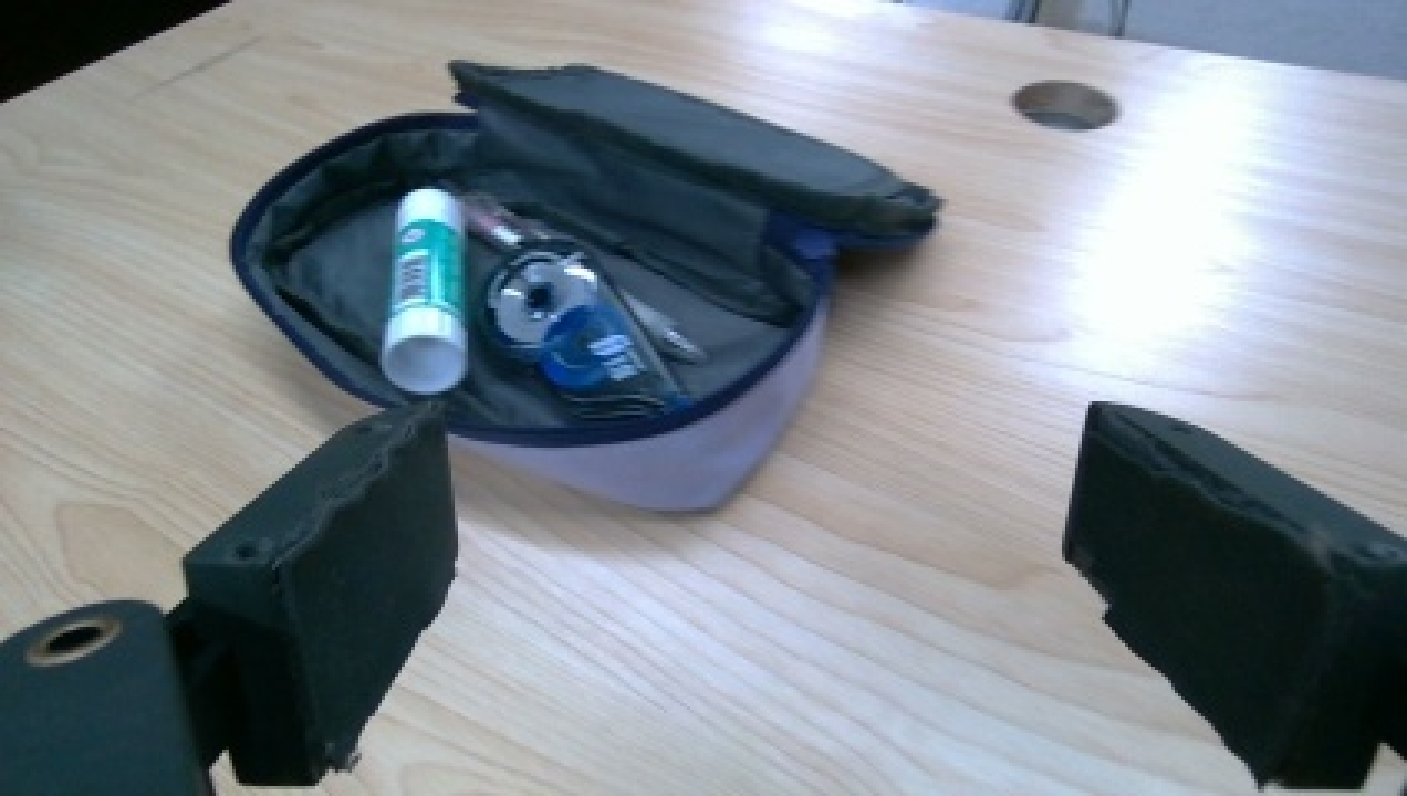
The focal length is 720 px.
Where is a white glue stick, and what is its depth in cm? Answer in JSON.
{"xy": [423, 286], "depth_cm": 24.2}
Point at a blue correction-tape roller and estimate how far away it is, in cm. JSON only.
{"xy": [572, 326], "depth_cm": 24.5}
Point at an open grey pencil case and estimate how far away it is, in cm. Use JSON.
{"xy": [665, 449], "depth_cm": 20.2}
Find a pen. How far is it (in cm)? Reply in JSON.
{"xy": [665, 333], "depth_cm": 25.7}
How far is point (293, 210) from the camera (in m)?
0.283
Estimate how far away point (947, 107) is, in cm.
35.8
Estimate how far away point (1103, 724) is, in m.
0.175
